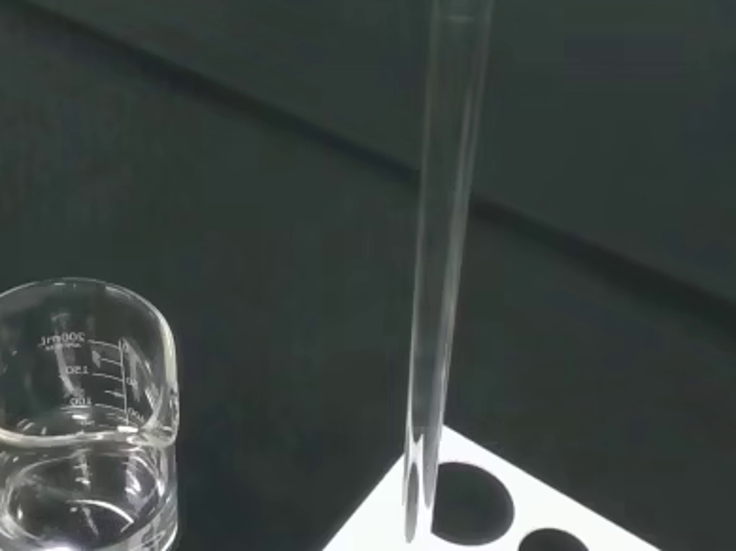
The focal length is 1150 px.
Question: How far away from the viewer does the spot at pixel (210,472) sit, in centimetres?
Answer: 44.1 cm

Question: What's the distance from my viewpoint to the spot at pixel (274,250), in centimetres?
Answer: 53.6 cm

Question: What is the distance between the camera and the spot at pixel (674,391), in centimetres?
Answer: 49.6 cm

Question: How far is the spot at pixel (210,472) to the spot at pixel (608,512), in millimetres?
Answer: 155 mm

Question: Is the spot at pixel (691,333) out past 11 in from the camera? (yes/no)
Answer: yes

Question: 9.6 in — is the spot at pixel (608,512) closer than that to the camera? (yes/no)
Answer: no

